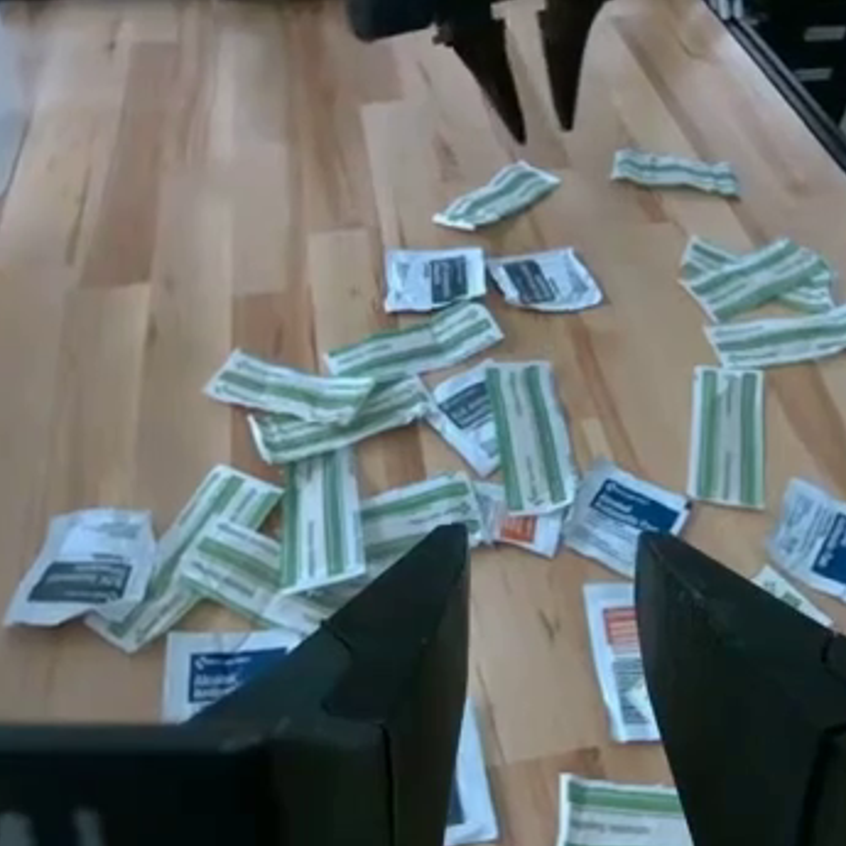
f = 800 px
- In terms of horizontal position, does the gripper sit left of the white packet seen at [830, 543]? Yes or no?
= yes
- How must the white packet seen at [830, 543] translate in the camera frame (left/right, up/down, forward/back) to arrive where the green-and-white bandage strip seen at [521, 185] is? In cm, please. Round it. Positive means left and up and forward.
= [+13, +21, +16]
